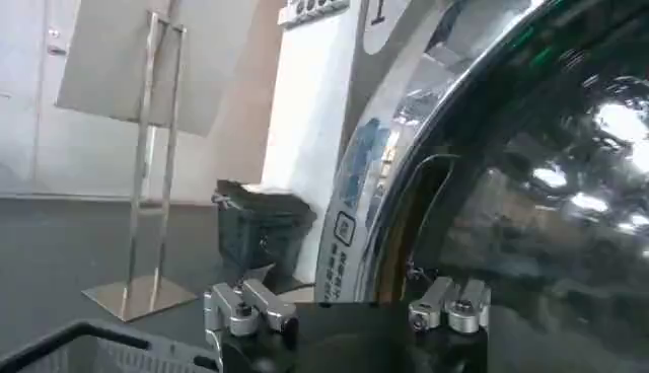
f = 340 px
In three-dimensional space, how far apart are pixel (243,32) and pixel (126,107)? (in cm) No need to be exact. 60
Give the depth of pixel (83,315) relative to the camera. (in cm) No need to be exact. 105
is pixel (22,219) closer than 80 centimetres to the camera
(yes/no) no
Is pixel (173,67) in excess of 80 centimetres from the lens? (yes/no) yes
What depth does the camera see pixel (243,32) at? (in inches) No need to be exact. 58
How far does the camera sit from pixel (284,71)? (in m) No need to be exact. 1.89
